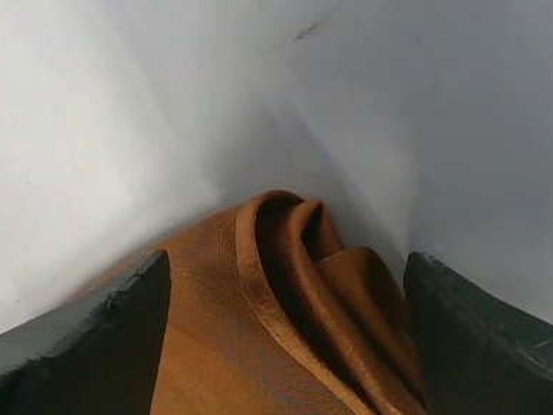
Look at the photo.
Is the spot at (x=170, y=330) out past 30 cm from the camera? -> Nope
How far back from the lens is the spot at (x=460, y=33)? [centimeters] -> 11.6 cm, roughly.
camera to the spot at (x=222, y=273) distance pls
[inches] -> Roughly 6.1 in.
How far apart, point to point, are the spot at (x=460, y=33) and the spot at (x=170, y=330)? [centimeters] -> Straight line: 12.5 cm.
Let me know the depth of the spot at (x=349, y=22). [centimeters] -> That's 12.6 cm.
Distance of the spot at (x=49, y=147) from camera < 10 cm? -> Nope
